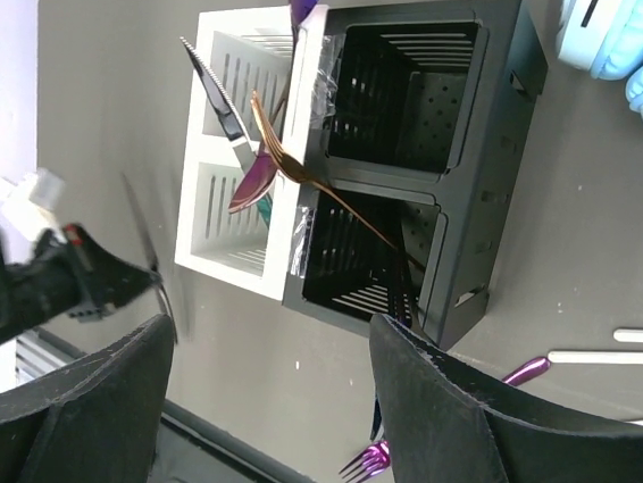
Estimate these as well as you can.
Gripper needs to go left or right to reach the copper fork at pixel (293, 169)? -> right
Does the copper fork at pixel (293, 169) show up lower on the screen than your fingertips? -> no
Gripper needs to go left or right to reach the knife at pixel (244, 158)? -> left
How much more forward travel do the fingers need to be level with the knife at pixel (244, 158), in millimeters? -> 164 mm
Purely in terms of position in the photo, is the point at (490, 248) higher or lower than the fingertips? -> higher
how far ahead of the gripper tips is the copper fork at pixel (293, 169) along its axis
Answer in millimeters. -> 129 mm
